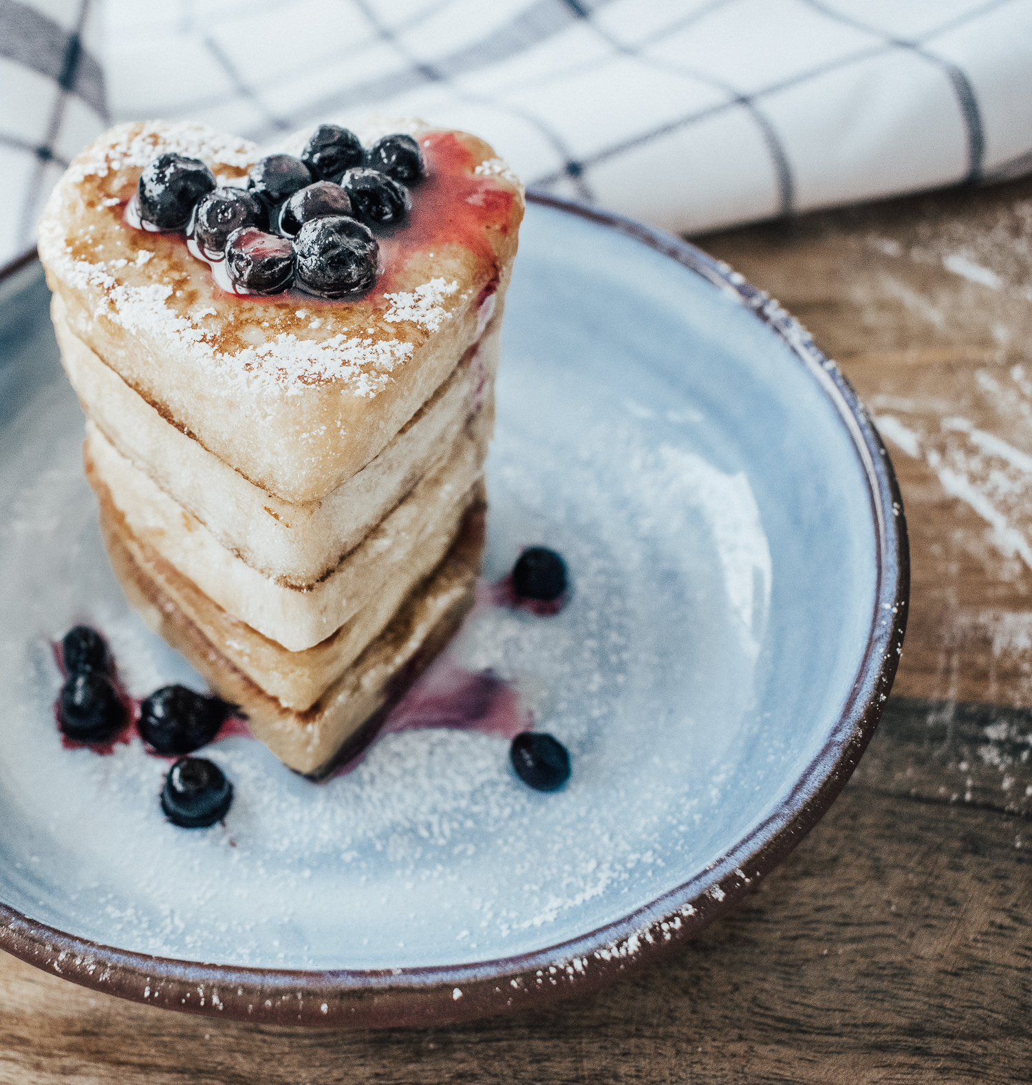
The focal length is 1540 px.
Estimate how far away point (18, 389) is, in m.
0.310
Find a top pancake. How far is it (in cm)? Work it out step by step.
Pixel: (286, 343)
Edge pixels: (52, 288), (488, 317)
Apparent size = sqrt((488 - 52)^2 + (317 - 288)^2) = 437 px
Real size ≈ 6.8 cm
Depth = focal length * real size / apparent size = 1540 * 6.8 / 437 = 24.0 cm
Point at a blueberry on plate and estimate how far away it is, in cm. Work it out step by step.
Pixel: (181, 719)
Edge pixels: (139, 723), (232, 710)
Apparent size = sqrt((232 - 139)^2 + (723 - 710)^2) = 94 px
Real size ≈ 1.6 cm
Depth = focal length * real size / apparent size = 1540 * 1.6 / 94 = 26.2 cm
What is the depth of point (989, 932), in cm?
25.5
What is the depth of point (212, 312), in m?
0.237
